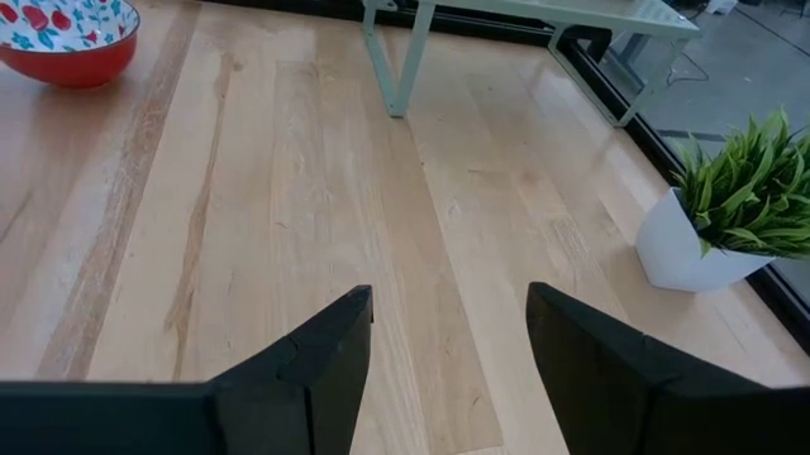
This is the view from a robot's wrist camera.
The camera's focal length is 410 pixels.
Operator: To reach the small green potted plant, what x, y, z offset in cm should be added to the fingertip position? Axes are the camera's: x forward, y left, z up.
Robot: 17.7, -21.7, 2.4
